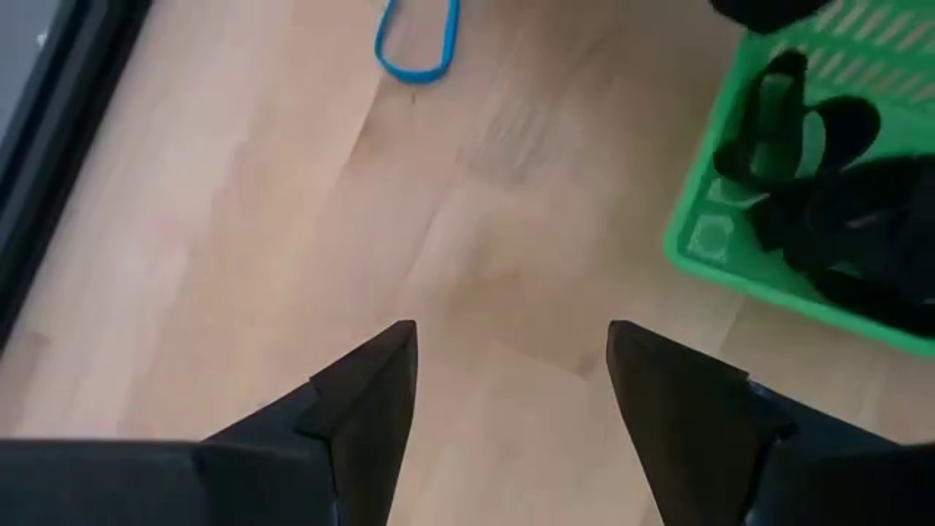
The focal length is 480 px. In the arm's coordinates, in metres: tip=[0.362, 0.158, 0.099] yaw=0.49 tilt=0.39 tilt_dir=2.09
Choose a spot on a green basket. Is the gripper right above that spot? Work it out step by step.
Green basket: at (865, 41)
Going straight down, the gripper lands at: (497, 320)
Offset right in the picture ≈ 0.136 m
Offset up in the picture ≈ 0.106 m
Picture right, in the arm's axes = (cos(yaw), sin(yaw)) = (cos(0.49), sin(0.49)) = (0.882, 0.471)
Picture up, in the arm's axes = (-sin(yaw), cos(yaw)) = (-0.471, 0.882)
Move = offset right × picture right + offset up × picture up = 0.136 × (0.882, 0.471) + 0.106 × (-0.471, 0.882) = (0.070, 0.158) m
Target = tip + move = (0.362, 0.158) + (0.070, 0.158) = (0.432, 0.316) m
Length of the move = √(0.070² + 0.158²) = 0.173 m
Lined up (within 0.02 m)? 0.173 ≥ 0.02, so no
